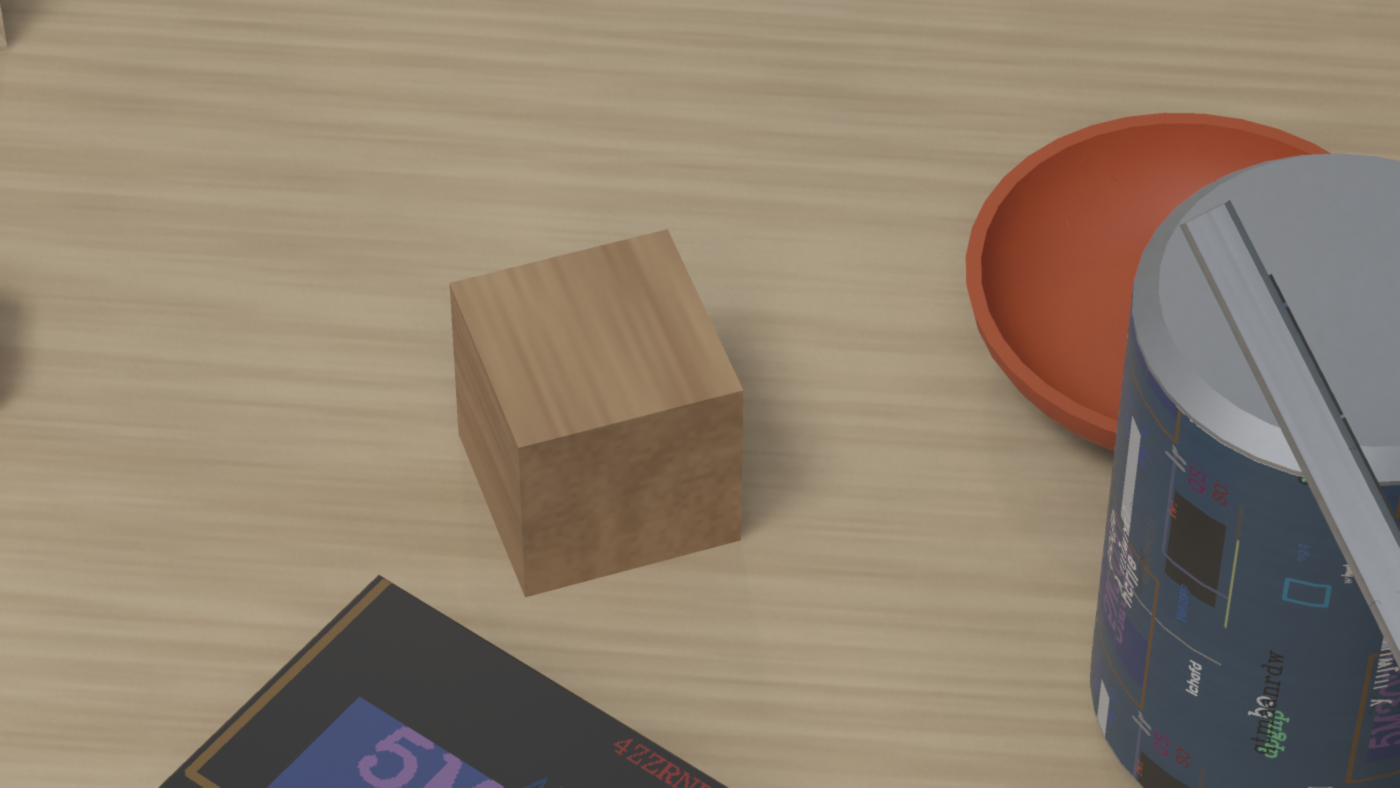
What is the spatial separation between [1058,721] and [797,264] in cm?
12.4

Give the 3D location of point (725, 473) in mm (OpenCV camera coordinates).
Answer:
(5, 15, 812)

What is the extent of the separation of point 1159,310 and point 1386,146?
195mm

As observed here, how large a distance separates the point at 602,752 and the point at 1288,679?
119mm

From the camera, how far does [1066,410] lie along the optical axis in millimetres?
820

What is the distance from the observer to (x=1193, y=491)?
0.720 meters

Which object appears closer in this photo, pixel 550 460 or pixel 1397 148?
pixel 550 460

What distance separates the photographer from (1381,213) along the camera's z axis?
734 mm

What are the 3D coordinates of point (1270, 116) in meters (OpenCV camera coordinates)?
(0.118, -0.058, 0.905)

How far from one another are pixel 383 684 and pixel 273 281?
0.130 meters

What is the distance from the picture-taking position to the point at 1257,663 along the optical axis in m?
0.739

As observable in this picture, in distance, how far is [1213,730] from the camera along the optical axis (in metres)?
0.758

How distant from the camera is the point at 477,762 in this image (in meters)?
0.759

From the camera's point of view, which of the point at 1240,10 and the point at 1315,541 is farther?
the point at 1240,10

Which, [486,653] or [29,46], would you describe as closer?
[486,653]

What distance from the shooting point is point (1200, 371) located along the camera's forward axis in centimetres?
71.0

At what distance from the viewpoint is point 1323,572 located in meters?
0.717
